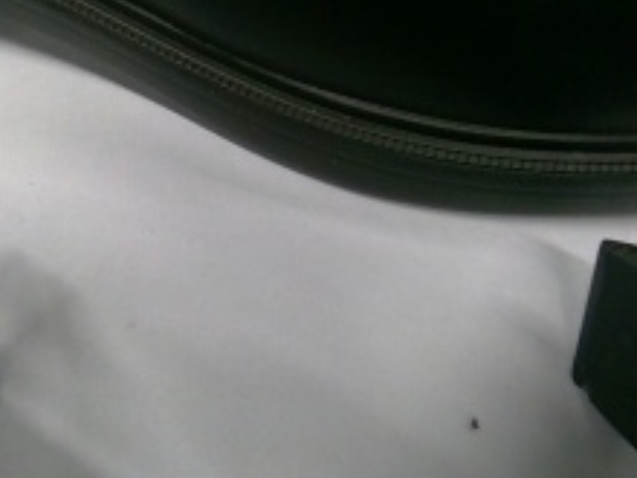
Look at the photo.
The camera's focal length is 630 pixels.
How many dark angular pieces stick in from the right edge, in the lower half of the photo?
One
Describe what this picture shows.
A close-up of a pale surface with a black, curved-edged object that looks like a stitched shoe along the top and a dark angular piece at the right.
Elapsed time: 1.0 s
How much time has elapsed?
The elapsed time is 1.0 s.
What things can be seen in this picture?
A black object with a stitched curved edge, a dark angular piece, a tiny dark speck and a pale surface
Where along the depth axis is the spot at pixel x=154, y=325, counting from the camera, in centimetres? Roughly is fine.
10 cm.
